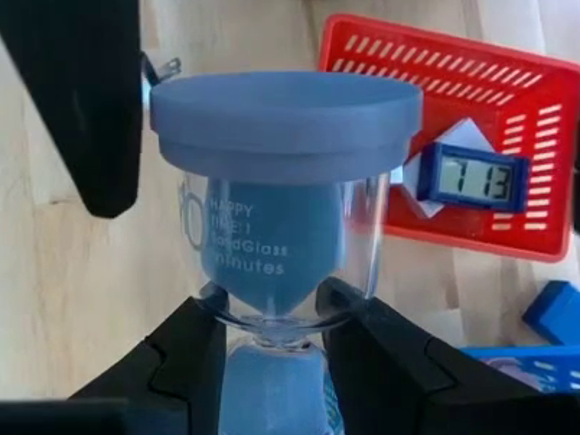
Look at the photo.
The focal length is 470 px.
the small digital clock at (471, 174) is the destination; in depth from the camera, the hourglass at (283, 243) goes farther
To place the small digital clock at (471, 174) at the hourglass at (283, 243), the robot would have to move it horizontally to the left in the image.
The answer for where the small digital clock at (471, 174) is vertically in the image relative to the hourglass at (283, 243) is up.
